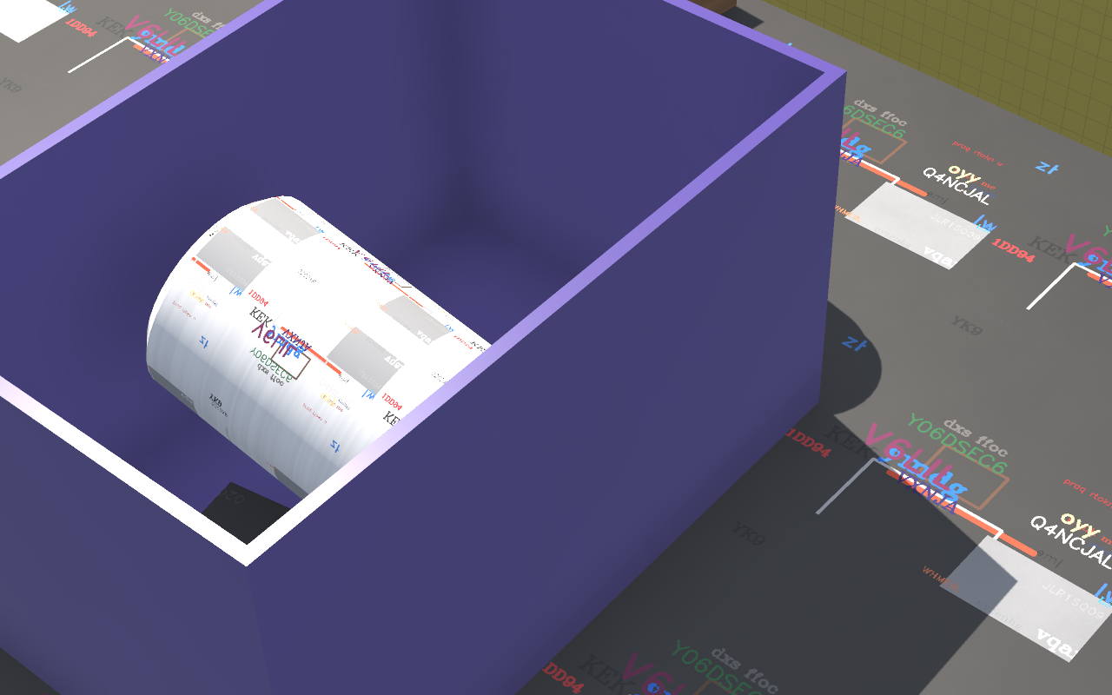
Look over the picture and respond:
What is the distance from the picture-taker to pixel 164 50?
3.506 feet

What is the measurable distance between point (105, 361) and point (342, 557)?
0.711 ft

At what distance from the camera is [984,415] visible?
86.6 centimetres

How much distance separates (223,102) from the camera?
0.798 meters

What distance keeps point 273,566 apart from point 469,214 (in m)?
0.376

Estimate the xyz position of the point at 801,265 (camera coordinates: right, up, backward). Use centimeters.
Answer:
(9.4, 3.1, -80.0)

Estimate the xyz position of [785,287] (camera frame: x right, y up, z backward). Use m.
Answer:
(0.088, 0.023, -0.798)

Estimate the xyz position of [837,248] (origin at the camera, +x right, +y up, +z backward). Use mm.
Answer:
(127, 45, -944)

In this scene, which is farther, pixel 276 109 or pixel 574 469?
pixel 276 109

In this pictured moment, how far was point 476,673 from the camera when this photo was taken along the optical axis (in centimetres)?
73.8

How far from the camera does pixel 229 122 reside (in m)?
0.806

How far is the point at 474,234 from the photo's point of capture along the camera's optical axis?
37.53 inches

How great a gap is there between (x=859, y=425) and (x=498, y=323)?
0.163 m

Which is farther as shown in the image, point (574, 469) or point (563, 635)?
point (563, 635)

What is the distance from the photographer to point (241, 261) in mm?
747

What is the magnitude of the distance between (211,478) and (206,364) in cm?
11.2

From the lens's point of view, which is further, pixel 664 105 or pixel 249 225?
pixel 664 105

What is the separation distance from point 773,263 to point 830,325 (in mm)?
135

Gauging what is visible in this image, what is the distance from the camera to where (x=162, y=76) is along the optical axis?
2.513 ft

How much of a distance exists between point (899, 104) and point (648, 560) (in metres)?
0.318

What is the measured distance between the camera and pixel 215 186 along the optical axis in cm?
81.6
